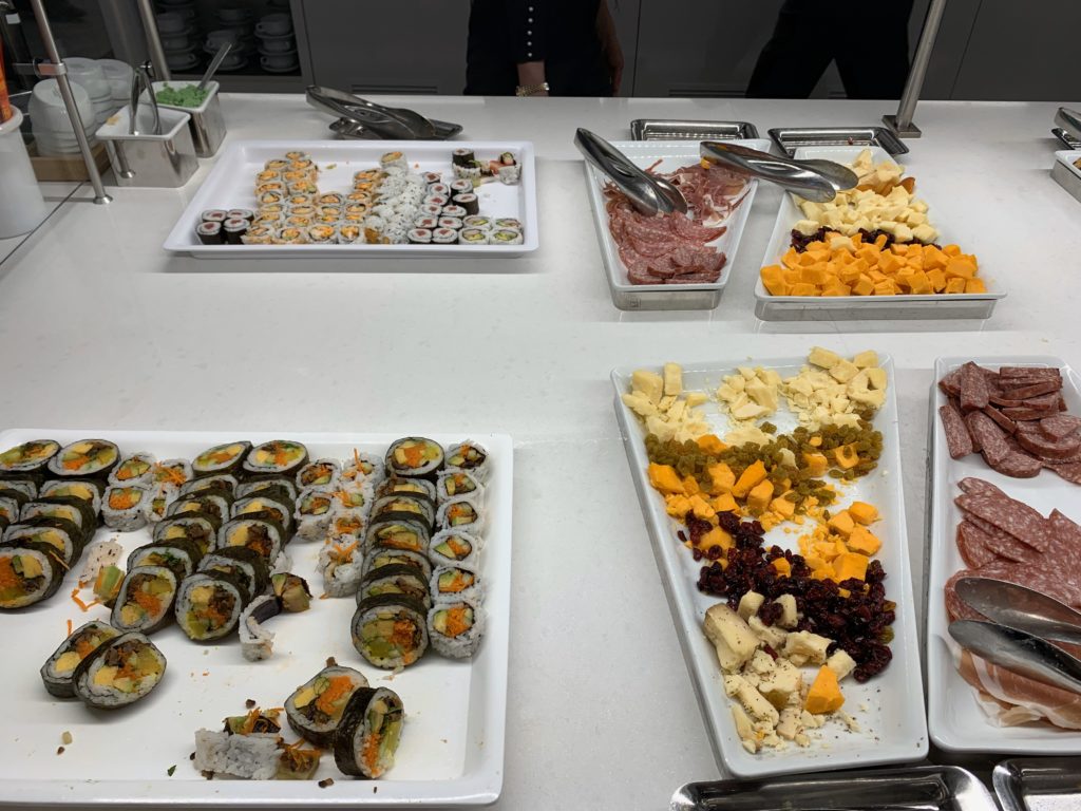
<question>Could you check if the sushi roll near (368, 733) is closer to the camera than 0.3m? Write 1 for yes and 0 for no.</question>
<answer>0</answer>
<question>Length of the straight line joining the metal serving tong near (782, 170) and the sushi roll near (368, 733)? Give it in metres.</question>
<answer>The distance is about 0.95m.</answer>
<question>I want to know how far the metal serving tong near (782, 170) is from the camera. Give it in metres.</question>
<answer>The depth is 1.44m.</answer>
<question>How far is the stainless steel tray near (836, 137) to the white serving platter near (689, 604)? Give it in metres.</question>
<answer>The distance is about 1.02m.</answer>
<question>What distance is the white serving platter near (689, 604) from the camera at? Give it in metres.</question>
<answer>0.92m.</answer>
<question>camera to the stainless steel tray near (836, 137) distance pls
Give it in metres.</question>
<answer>1.69m from the camera.</answer>
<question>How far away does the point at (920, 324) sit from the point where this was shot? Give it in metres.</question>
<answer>It's 1.29m away.</answer>
